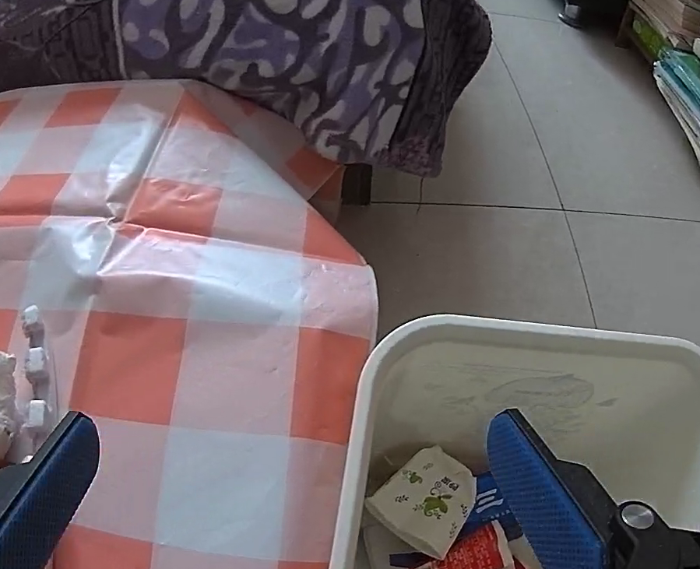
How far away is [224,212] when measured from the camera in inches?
11.48

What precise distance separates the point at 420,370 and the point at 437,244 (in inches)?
13.63

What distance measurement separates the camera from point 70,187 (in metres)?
0.28

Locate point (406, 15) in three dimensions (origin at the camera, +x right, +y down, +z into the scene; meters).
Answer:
(0.053, -0.227, 0.362)

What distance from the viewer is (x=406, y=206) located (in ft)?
2.03

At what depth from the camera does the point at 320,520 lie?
0.621 feet

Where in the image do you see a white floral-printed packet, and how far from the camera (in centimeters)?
[421, 500], 37.2 centimeters

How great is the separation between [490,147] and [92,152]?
0.56 meters

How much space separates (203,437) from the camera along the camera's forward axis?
0.20 metres

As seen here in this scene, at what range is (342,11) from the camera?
341 millimetres

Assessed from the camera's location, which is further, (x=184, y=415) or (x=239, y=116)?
(x=239, y=116)

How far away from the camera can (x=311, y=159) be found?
1.471 feet

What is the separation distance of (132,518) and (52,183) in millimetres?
230

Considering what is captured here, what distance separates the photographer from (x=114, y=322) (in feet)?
0.75

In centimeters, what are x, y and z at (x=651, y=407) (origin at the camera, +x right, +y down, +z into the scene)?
(20.2, 8.0, 26.5)

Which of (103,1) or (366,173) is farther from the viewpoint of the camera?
(366,173)

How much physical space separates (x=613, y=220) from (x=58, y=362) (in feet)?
2.24

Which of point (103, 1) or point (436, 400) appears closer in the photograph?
point (436, 400)
